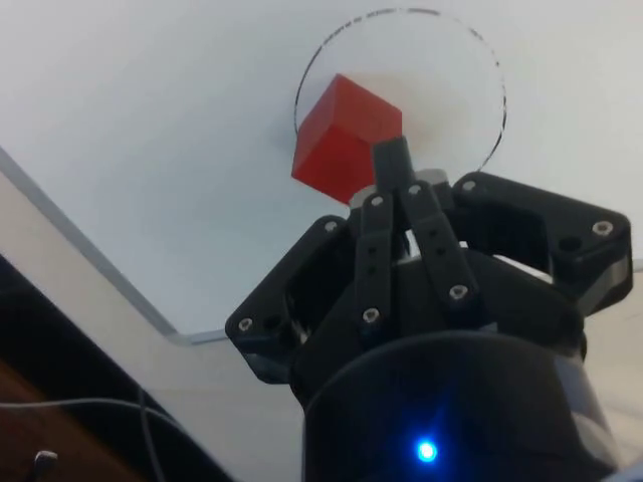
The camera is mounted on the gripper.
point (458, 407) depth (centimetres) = 11
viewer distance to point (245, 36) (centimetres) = 36
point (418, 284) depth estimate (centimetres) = 14
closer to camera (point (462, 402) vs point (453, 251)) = point (462, 402)
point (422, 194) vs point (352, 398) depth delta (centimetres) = 6
